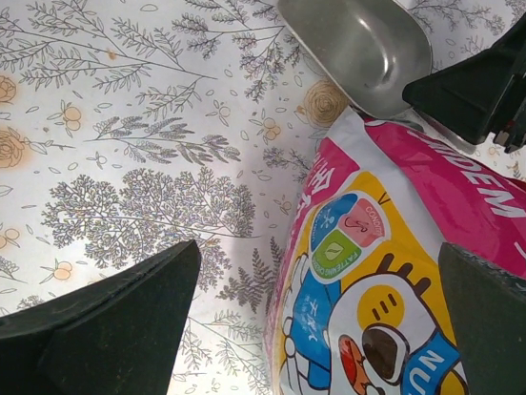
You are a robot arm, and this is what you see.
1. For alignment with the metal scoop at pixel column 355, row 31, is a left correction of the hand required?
No
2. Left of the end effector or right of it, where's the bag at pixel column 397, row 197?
right
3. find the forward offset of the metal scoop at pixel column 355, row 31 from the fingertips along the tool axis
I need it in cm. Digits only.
23.8
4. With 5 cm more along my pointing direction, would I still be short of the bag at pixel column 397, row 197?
Yes
